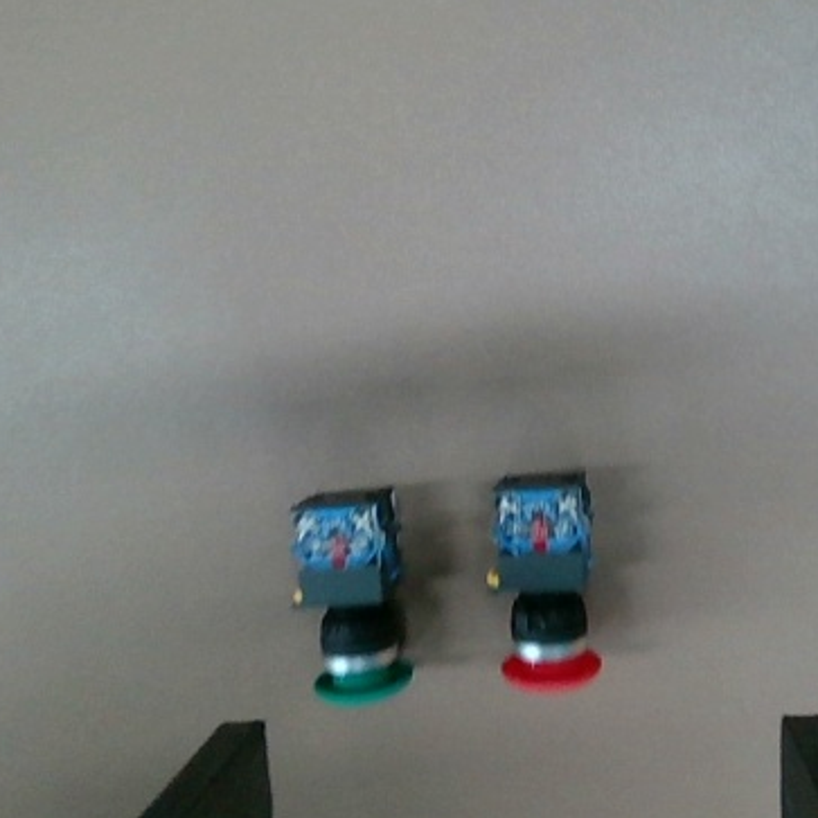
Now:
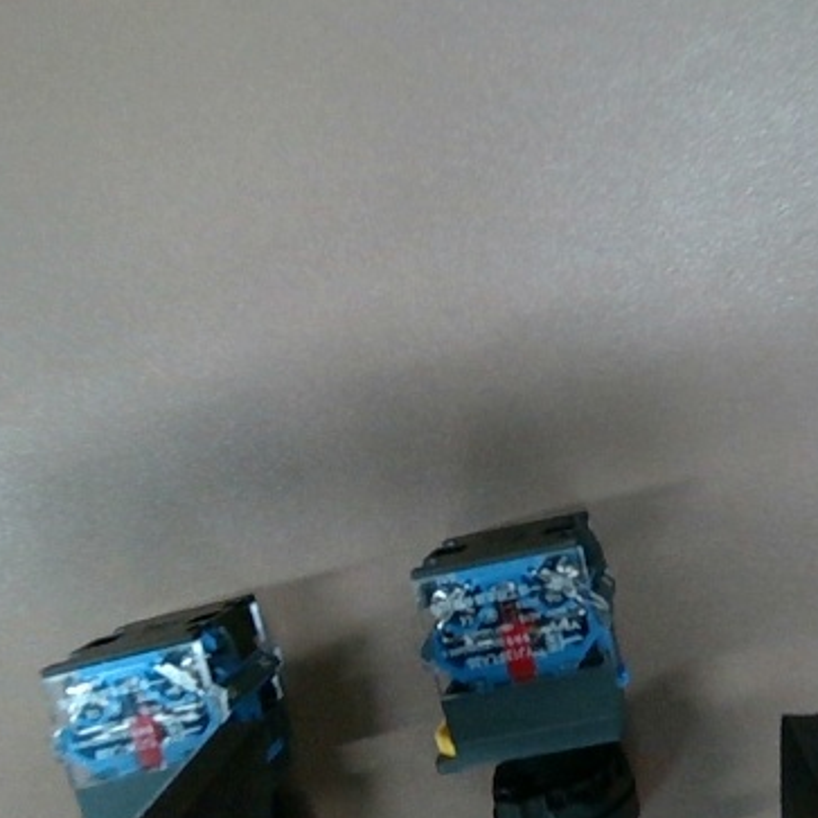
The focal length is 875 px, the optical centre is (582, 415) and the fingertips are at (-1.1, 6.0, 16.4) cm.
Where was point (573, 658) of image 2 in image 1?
[566, 546]
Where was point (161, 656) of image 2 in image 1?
[352, 510]
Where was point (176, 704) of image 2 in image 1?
[357, 536]
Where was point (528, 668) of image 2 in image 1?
[543, 547]
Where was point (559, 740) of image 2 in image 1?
[552, 586]
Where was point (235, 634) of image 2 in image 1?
[385, 506]
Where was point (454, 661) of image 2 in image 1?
[506, 538]
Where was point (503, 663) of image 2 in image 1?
[531, 543]
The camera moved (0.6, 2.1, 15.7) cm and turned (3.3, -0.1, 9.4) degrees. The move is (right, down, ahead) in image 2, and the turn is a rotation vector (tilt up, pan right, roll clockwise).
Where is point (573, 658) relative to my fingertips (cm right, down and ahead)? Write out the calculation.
In image 1: (566, 546)
Lens distortion: small
With the camera's turn undone = (566, 546) rotated by (-3.3, 0.1, -9.4) degrees = (593, 599)
Disparity in y = 599 − 658 = -59 px
Pixels from centre = 599 − 415 = 184 px
Depth = (focal length × move down − pixels from centre × move ahead) ÷ disparity = (875 × 2.1 − 184 × 15.7) ÷ (-59) = (1837.5 − 2888.8) ÷ (-59) = -1051.3 ÷ (-59) = 17.8 cm
Right of the camera = (x − centre x) × depth ÷ focal length = (573 − 582) × 17.8 ÷ 875 = -0.2 cm
Down from the camera = (y − centre y) × depth ÷ focal length = (658 − 415) × 17.8 ÷ 875 = 4.9 cm
From the fingertips = (right, down, depth) − fingertips = (-0.2, 4.9, 17.8) − (-1.1, 6.0, 16.4) = (0.9, -1.1, 1.4) cm
Between the fingers? no
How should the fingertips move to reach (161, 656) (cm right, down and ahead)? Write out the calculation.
In image 1: (352, 510)
Lens distortion: small
With the camera's turn undone = (352, 510) rotated by (-3.3, 0.1, -9.4) degrees = (374, 598)
Disparity in x = 374 − 161 = 213 px
Pixels from centre = 374 − 582 = -208 px
Depth = (focal length × move right − pixels from centre × move ahead) ÷ disparity = (875 × 0.6 − (-208) × 15.7) ÷ 213 = (525 − (-3265.6)) ÷ 213 = 3790.6 ÷ 213 = 17.8 cm
Right of the camera = (x − centre x) × depth ÷ focal length = (161 − 582) × 17.8 ÷ 875 = -8.6 cm
Down from the camera = (y − centre y) × depth ÷ focal length = (656 − 415) × 17.8 ÷ 875 = 4.9 cm
From the fingertips = (right, down, depth) − fingertips = (-8.6, 4.9, 17.8) − (-1.1, 6.0, 16.4) = (-7.5, -1.1, 1.4) cm
Between the fingers? no
